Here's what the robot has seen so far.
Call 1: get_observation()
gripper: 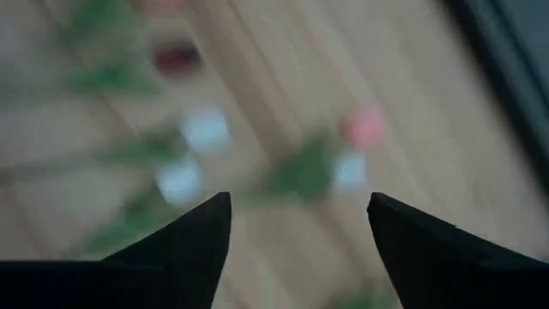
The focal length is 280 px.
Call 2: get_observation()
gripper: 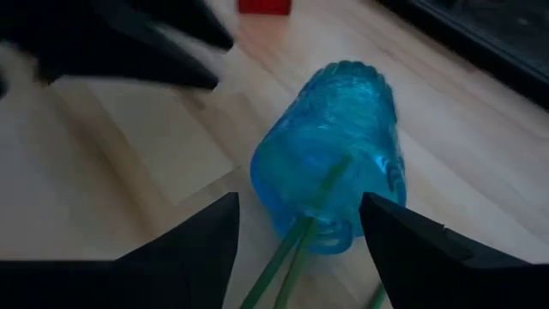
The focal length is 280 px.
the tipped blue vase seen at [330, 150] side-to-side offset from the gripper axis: right: 11 mm
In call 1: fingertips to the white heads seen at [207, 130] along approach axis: 184 mm
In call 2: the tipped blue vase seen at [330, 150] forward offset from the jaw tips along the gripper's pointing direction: 11 mm
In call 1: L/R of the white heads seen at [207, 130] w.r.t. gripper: left
